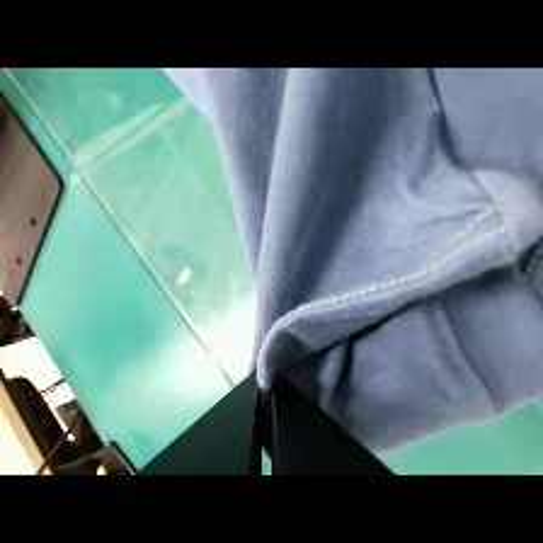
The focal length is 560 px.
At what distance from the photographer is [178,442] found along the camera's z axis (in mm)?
119

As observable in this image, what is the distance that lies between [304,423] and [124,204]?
29.9 cm

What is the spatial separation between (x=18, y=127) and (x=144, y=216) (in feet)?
0.509

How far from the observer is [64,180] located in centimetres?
43.5

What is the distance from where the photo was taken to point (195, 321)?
38.1 cm

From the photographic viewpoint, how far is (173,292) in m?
0.387

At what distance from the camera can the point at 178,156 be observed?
34.5cm

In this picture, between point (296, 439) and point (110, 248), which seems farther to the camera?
point (110, 248)

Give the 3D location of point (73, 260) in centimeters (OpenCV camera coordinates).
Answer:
(-13.4, -3.4, 46.1)

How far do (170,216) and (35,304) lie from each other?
9.01 inches

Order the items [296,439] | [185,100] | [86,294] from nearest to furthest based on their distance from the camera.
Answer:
[296,439] → [185,100] → [86,294]

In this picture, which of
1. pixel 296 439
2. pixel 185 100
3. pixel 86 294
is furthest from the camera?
pixel 86 294

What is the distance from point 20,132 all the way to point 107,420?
10.12 inches

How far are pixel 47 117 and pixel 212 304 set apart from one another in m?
0.201

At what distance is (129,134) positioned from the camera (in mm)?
369

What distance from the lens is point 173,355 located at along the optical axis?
0.409m

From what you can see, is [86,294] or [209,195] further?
[86,294]

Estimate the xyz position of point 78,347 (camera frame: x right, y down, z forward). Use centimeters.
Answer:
(-14.1, 4.2, 49.9)

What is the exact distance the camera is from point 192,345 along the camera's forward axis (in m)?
0.390

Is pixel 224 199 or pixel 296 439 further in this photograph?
pixel 224 199

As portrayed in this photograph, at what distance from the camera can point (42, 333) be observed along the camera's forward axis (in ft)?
1.762

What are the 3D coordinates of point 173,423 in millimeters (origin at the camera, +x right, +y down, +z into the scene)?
(-49, 95, 434)

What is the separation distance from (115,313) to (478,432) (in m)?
0.282
